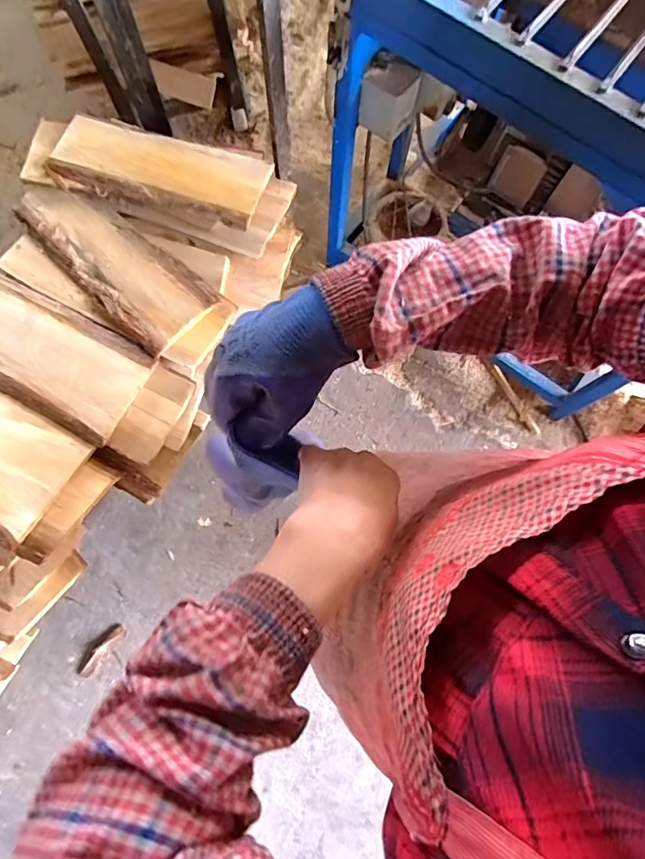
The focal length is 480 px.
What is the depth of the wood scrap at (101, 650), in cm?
125.8
